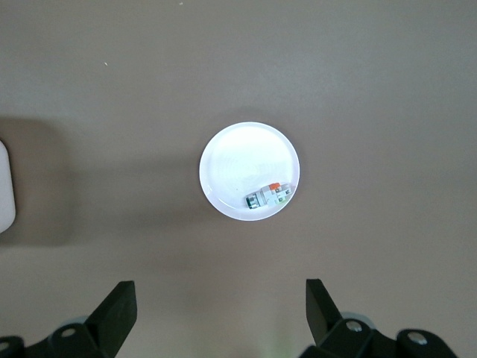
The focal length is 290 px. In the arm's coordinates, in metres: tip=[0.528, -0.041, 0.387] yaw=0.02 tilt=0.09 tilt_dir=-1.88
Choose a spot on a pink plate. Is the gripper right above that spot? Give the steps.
Pink plate: pixel (238, 168)
Where the gripper would land: (238, 170)
Error right in the image ~ 0.000 m
Error up in the image ~ 0.005 m
Image right, in the arm's axes = (cos(yaw), sin(yaw)) = (cos(0.02), sin(0.02)) = (1.000, 0.020)
Image up, in the arm's axes = (-sin(yaw), cos(yaw)) = (-0.020, 1.000)
Move = error right * image right + error up * image up = 0.000 * (1.000, 0.020) + 0.005 * (-0.020, 1.000) = (0.000, 0.005) m
New position = tip + move = (0.528, -0.041) + (0.000, 0.005) = (0.528, -0.036) m
Distance to move = sqrt(0.000**2 + 0.005**2) = 0.005 m
Lined up (within 0.02 m)? 0.005 < 0.02, so yes
